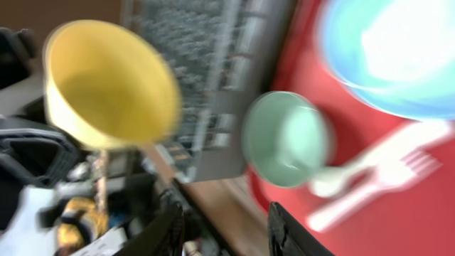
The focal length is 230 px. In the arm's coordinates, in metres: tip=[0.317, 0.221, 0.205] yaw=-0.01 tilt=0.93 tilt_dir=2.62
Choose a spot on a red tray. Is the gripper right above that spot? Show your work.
Red tray: at (403, 226)
Spot straight below the gripper: (383, 159)
Error right in the image ≈ 0.017 m
Error up in the image ≈ -0.065 m
Image right, in the arm's axes = (cos(yaw), sin(yaw)) = (cos(-0.01), sin(-0.01)) = (1.000, -0.010)
Image up, in the arm's axes = (-sin(yaw), cos(yaw)) = (0.010, 1.000)
Move = error right · image right + error up · image up = 0.017 · (1.000, -0.010) + (-0.065) · (0.010, 1.000) = (0.016, -0.065) m
Goal = tip + move = (0.317, 0.221) + (0.016, -0.065) = (0.333, 0.156) m
Distance to move = √(0.016² + (-0.065)²) = 0.067 m
Lined up (within 0.02 m)? 0.067 ≥ 0.02, so no
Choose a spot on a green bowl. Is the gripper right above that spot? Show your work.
Green bowl: at (286, 138)
Spot straight below the gripper: (383, 159)
Error right in the image ≈ -0.122 m
Error up in the image ≈ 0.013 m
Image right, in the arm's axes = (cos(yaw), sin(yaw)) = (cos(-0.01), sin(-0.01)) = (1.000, -0.010)
Image up, in the arm's axes = (-sin(yaw), cos(yaw)) = (0.010, 1.000)
Move = error right · image right + error up · image up = -0.122 · (1.000, -0.010) + 0.013 · (0.010, 1.000) = (-0.122, 0.014) m
Goal = tip + move = (0.317, 0.221) + (-0.122, 0.014) = (0.195, 0.235) m
Distance to move = √((-0.122)² + 0.014²) = 0.123 m
Lined up (within 0.02 m)? 0.123 ≥ 0.02, so no
